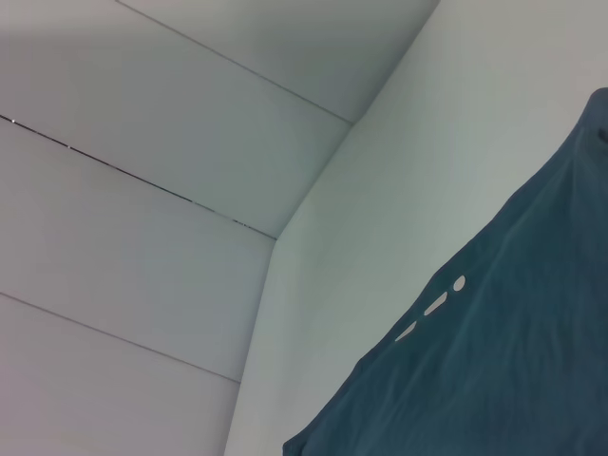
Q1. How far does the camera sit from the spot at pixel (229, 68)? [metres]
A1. The depth is 1.060 metres.

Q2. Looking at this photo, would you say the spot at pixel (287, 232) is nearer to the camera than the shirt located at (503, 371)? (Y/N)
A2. N

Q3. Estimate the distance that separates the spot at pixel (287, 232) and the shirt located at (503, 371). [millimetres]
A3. Close to 932 millimetres.

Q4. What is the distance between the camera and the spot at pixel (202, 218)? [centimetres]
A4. Maybe 129.0 centimetres.

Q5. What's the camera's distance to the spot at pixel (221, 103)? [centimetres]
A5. That's 111.1 centimetres.

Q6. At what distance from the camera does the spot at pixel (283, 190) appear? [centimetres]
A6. Its depth is about 125.3 centimetres.

